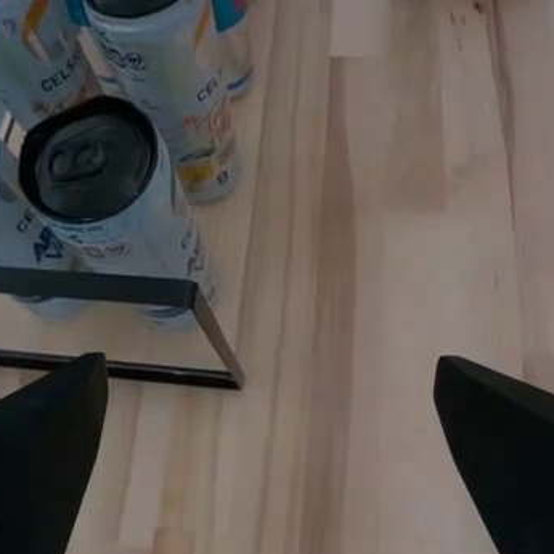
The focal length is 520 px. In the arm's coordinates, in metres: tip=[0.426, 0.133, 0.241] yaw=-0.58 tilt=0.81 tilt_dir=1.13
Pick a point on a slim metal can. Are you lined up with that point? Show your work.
Slim metal can: pixel (158, 39)
Where the gripper would land if it went straight down: (313, 492)
Error right in the image ≈ -0.051 m
Error up in the image ≈ 0.170 m
Image right, in the arm's axes = (cos(yaw), sin(yaw)) = (cos(-0.58), sin(-0.58)) = (0.836, -0.548)
Image up, in the arm's axes = (-sin(yaw), cos(yaw)) = (0.548, 0.836)
Move = error right · image right + error up · image up = -0.051 · (0.836, -0.548) + 0.170 · (0.548, 0.836) = (0.051, 0.170) m
Goal = tip + move = (0.426, 0.133) + (0.051, 0.170) = (0.477, 0.303) m
Distance to move = √(0.051² + 0.170²) = 0.177 m
Lined up (within 0.02 m)? 0.177 ≥ 0.02, so no
